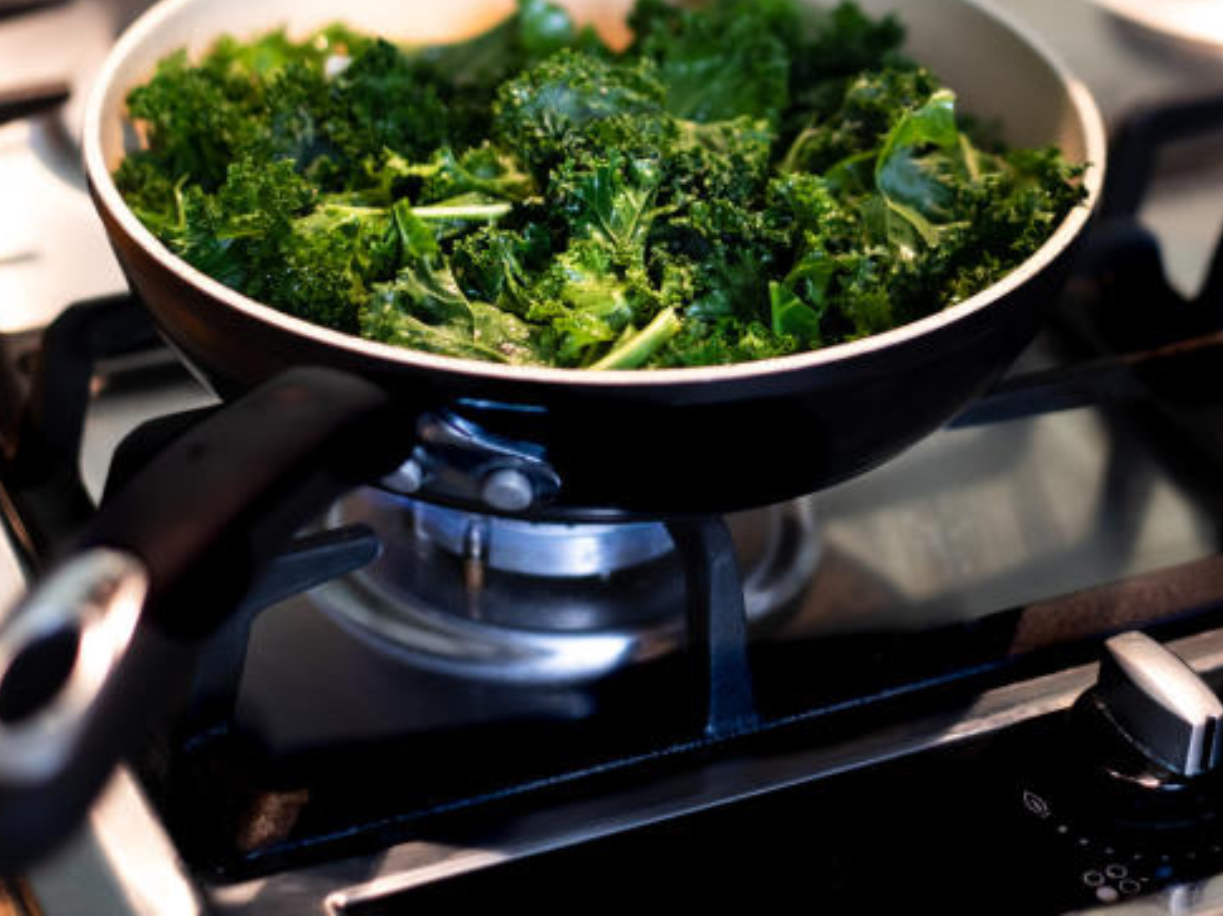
**the black pan handle located at (137,611) further from lens than the green leafy vegetable located at (593,180)
A. Yes
B. No**
B

**The spot at pixel (1209,528) further away than the frying pan?
A. No
B. Yes**
B

**Depth estimate for the pan rim located at (576,379), please.
A. 1.653 m
B. 0.771 m**
B

**Work out how far the spot at pixel (712,175) is from the camera's viewpoint.
A. 0.871 m
B. 0.312 m
C. 0.521 m**
A

**So how far away from us is the spot at pixel (621,664) in this picture?
A. 1.406 m
B. 3.777 m
C. 0.858 m
D. 2.304 m**
C

**How far away from the viewer does the spot at pixel (631,215) sit?
A. 1.617 m
B. 0.455 m
C. 0.241 m
D. 0.857 m**
D

